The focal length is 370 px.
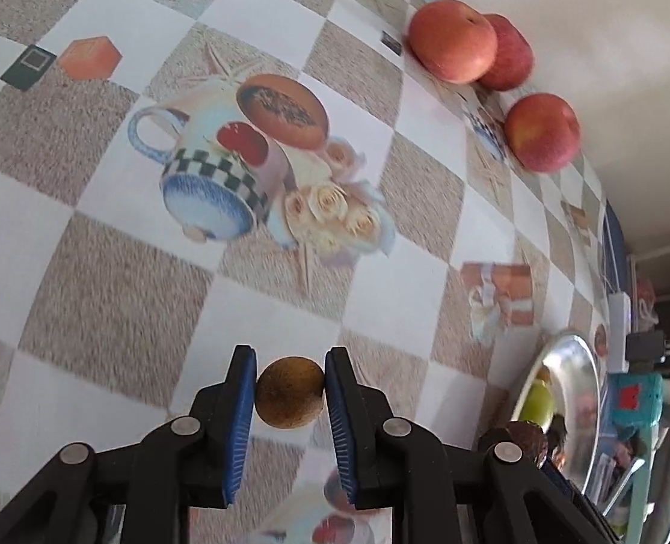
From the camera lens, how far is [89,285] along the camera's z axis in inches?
4.59

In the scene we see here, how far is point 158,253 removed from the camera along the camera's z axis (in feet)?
0.439

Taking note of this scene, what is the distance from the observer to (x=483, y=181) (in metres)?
0.253

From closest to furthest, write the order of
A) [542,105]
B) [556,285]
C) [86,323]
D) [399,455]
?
[399,455] < [86,323] < [542,105] < [556,285]

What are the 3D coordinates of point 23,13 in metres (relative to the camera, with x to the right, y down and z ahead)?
(-0.150, -0.130, 0.098)

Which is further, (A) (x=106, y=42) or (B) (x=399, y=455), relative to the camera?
(A) (x=106, y=42)

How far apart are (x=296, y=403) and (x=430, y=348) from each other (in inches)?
4.68

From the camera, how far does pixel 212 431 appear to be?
72 millimetres

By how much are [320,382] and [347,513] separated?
3.98 inches

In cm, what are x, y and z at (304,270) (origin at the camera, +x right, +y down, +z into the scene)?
(-1.4, -0.1, 16.9)

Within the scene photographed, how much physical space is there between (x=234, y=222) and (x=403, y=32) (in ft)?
0.745

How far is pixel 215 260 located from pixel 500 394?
0.711 ft

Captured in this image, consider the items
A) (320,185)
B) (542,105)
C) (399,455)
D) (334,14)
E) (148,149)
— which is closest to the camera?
(399,455)

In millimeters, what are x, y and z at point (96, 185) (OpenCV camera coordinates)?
(-94, -35, 122)

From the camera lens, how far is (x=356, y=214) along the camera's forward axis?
0.188 m

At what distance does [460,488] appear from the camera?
0.067 m

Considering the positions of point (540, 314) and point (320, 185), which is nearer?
point (320, 185)

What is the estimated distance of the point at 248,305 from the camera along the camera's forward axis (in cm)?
15.2

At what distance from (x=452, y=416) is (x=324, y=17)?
0.877 feet

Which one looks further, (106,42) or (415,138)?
(415,138)

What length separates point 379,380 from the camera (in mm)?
184

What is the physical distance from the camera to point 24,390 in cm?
9.5

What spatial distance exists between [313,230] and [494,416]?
0.619 feet
